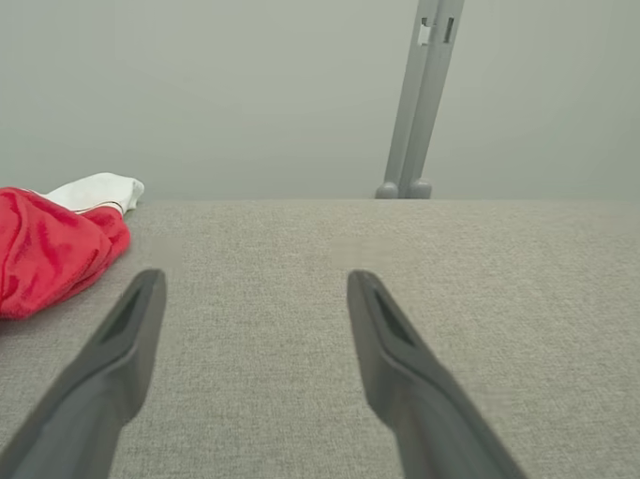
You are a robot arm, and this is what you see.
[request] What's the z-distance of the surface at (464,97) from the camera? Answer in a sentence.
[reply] The z-distance from the camera to the surface at (464,97) is 70.4 cm.
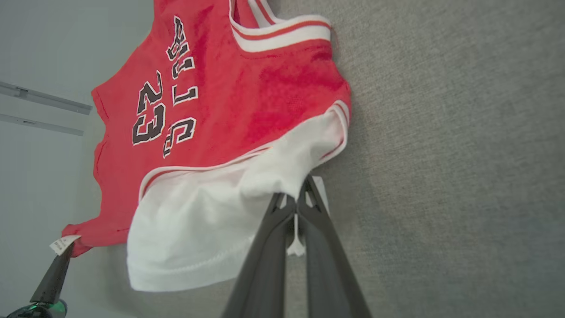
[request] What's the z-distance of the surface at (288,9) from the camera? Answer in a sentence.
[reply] The z-distance from the camera to the surface at (288,9) is 17.9 cm.
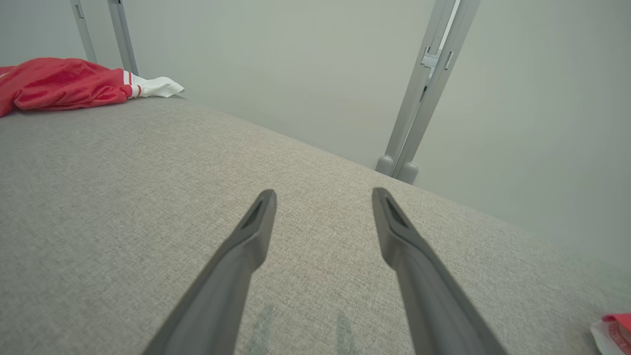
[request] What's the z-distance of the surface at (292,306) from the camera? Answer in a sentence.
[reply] The z-distance from the camera to the surface at (292,306) is 15.2 cm.
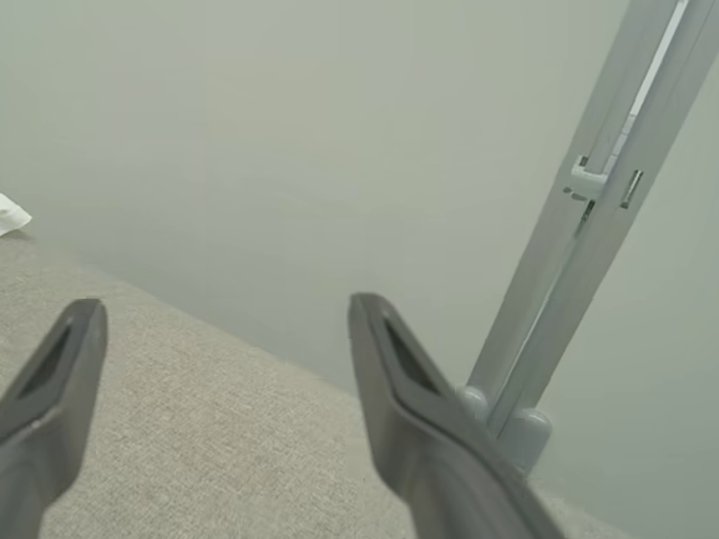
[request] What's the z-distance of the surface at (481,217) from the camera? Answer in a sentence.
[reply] The z-distance from the camera to the surface at (481,217) is 60.4 cm.
